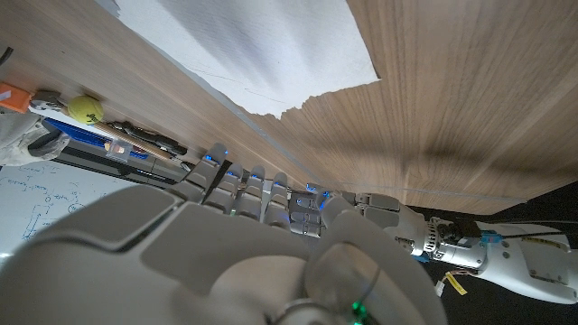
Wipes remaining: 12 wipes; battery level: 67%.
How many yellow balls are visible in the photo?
There is one yellow ball visible.
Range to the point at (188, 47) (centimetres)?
Roughly 21.5cm
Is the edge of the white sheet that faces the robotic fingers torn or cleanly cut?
That edge of the white sheet appears torn and ragged.
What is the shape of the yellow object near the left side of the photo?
The yellow object is round, like a ball.
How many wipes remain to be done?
There are 12 wipes remaining.
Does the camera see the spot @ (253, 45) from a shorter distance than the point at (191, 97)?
Yes
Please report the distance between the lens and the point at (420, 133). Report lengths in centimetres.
Roughly 27.1cm
